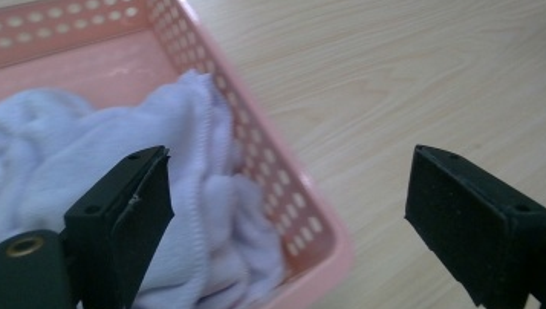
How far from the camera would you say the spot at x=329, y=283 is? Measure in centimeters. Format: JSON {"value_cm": 15.0}
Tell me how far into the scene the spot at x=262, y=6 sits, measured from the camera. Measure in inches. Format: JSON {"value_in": 14.3}
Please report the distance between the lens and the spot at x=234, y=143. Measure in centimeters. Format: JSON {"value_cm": 21.6}
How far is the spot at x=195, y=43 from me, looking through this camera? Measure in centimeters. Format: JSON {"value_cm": 22.9}
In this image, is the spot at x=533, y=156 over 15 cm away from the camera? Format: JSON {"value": true}
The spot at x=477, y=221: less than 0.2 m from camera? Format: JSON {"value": true}
